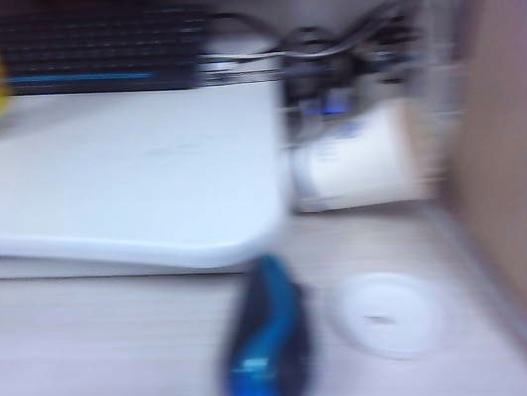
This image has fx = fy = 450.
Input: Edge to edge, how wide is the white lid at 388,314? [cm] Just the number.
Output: 6.7
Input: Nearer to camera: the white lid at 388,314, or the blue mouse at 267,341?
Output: blue mouse
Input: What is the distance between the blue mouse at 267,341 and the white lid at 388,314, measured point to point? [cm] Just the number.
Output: 10.8
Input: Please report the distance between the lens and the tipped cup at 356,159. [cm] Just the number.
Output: 31.3
